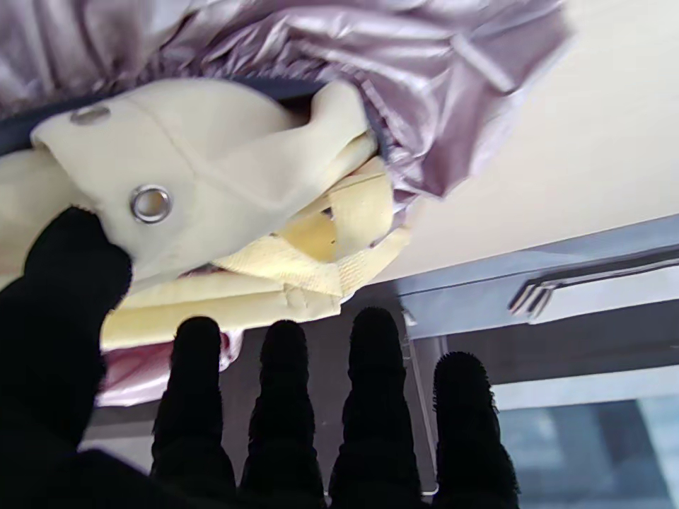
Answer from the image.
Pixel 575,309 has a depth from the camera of 0.434 metres.
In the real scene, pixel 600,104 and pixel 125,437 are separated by 0.716 metres, point to point.
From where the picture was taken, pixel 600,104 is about 0.244 metres away.
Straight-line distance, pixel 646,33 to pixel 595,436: 0.357 metres.
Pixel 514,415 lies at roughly 0.418 metres from the camera.
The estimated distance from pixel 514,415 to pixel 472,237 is 0.193 metres.
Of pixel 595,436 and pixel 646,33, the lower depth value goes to pixel 646,33.
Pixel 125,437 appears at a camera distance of 0.585 metres.
